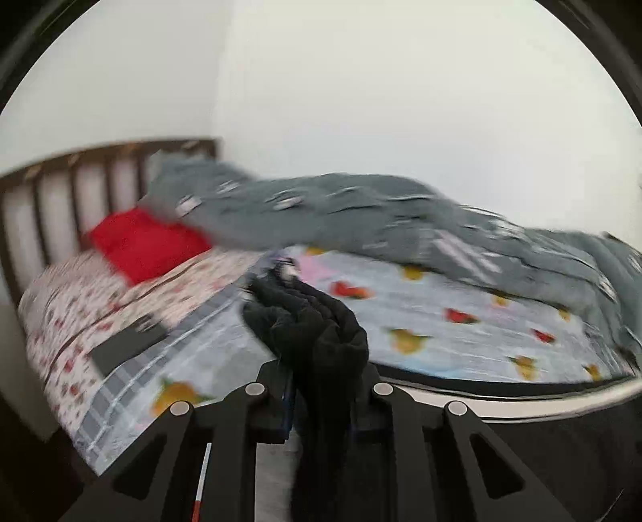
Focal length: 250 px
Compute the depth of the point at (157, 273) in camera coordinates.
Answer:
47.6 centimetres or so.
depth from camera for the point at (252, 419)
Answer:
The camera is 6.7 centimetres from the point at (252, 419).
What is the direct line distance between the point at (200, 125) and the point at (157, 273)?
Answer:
That's roughly 76.0 centimetres.
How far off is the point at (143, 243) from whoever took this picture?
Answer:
It's roughly 51.8 centimetres from the lens.
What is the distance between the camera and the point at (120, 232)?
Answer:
The camera is 51.6 centimetres from the point at (120, 232).
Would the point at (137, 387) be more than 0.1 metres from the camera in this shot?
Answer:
yep
